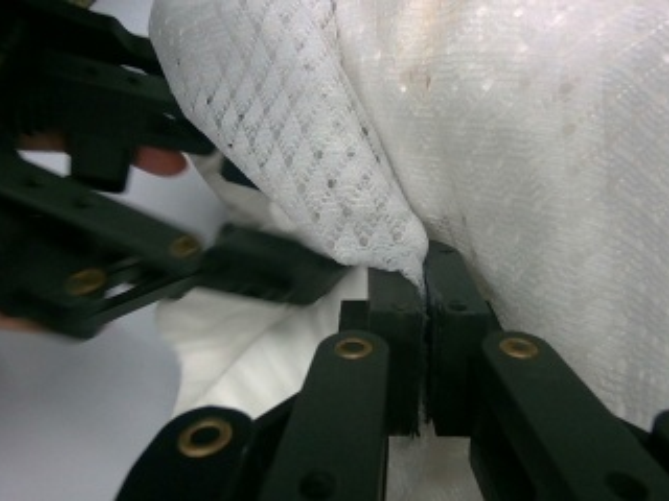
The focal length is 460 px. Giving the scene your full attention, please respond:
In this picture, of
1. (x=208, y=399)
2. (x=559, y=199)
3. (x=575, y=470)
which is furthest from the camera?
(x=208, y=399)

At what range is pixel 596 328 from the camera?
0.327ft

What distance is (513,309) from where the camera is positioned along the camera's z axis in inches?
4.34

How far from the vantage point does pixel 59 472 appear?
0.652 ft

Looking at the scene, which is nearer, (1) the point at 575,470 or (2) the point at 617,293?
(1) the point at 575,470

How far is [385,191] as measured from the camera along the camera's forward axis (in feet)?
0.328

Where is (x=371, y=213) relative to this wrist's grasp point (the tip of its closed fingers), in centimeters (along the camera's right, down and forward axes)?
(-1.0, -1.7, -1.2)

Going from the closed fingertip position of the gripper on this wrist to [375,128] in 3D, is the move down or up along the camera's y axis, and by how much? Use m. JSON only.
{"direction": "up", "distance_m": 0.038}

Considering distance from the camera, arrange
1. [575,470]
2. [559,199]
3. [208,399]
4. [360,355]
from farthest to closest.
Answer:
1. [208,399]
2. [559,199]
3. [360,355]
4. [575,470]

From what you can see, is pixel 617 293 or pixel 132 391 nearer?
pixel 617 293

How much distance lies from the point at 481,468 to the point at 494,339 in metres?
0.022

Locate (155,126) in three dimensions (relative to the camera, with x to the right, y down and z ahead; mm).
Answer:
(-59, -42, 156)

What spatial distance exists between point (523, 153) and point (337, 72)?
44 millimetres

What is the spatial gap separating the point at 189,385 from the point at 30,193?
118mm

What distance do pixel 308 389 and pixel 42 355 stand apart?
0.679ft

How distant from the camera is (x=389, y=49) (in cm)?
10.1

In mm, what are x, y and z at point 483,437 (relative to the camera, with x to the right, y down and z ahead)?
(25, 32, 74)

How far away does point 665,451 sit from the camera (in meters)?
0.054

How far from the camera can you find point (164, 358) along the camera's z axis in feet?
0.693

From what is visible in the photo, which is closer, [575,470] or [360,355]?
[575,470]

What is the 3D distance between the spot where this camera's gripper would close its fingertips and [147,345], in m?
0.150

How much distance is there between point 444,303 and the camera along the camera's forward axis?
80 mm

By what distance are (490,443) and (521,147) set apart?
5.9cm

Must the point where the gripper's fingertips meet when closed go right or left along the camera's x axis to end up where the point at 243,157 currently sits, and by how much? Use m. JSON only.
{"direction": "left", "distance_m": 0.040}

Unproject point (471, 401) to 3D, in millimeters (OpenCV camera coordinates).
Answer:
(24, 27, 79)

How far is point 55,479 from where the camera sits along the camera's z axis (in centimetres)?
19.8

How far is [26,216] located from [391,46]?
92mm
